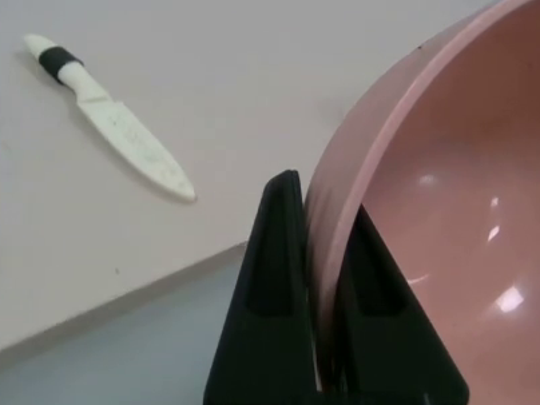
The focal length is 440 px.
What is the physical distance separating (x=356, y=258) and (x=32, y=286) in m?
0.178

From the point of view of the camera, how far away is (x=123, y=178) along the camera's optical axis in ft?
0.883

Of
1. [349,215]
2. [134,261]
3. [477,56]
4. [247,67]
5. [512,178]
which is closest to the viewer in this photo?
[349,215]

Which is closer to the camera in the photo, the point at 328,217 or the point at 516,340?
the point at 328,217

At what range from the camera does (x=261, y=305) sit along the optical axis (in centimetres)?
8.4

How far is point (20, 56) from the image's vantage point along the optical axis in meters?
0.341

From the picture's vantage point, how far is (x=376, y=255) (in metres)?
0.092

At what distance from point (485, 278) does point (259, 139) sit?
0.195 m

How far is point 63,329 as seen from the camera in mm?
200

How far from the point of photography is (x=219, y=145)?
309 millimetres

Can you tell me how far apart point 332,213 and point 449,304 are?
9.8cm

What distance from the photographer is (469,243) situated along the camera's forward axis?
163 mm

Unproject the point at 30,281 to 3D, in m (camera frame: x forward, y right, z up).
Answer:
(0.211, -0.116, -0.038)

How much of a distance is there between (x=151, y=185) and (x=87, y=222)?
0.147 feet

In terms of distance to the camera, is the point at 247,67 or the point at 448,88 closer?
the point at 448,88

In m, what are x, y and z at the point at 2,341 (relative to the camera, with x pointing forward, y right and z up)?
(0.189, -0.117, -0.061)

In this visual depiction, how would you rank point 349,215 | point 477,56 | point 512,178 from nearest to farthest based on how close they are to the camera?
point 349,215 → point 477,56 → point 512,178

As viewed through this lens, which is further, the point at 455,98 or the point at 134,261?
the point at 134,261

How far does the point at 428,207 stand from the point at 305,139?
183 millimetres

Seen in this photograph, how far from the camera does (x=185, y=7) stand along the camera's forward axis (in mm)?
460

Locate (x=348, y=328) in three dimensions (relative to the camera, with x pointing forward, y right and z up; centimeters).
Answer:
(7.6, 1.4, -2.2)

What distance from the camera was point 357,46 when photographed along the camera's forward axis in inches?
18.36

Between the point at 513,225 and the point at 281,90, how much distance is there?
0.821 ft
